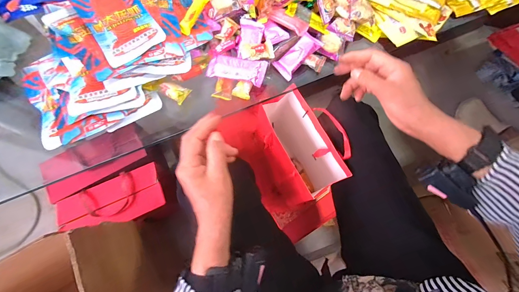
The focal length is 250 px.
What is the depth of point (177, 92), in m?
0.432
